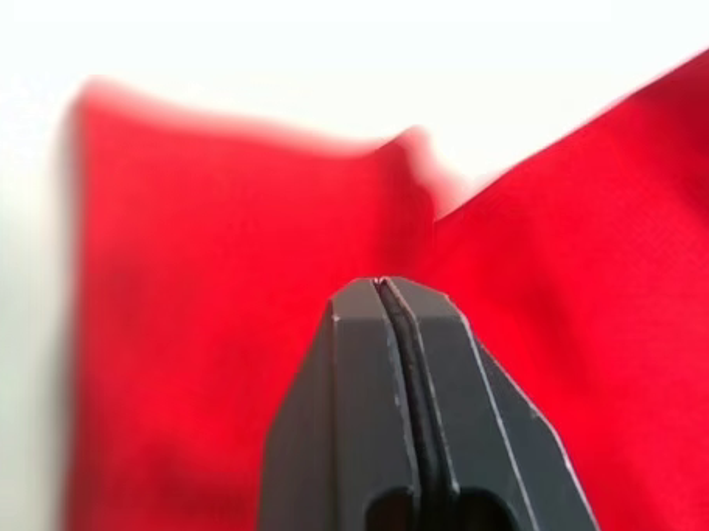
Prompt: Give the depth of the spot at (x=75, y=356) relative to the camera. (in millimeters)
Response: 135

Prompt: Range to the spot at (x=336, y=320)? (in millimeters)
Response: 73

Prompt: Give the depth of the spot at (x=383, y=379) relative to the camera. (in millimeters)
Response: 67

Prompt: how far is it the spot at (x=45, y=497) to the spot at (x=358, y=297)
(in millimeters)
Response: 81

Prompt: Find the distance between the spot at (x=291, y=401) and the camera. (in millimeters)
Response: 69

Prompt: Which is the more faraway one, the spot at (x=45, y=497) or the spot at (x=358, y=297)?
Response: spot at (x=45, y=497)

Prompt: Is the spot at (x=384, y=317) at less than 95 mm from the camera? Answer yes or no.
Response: Yes.

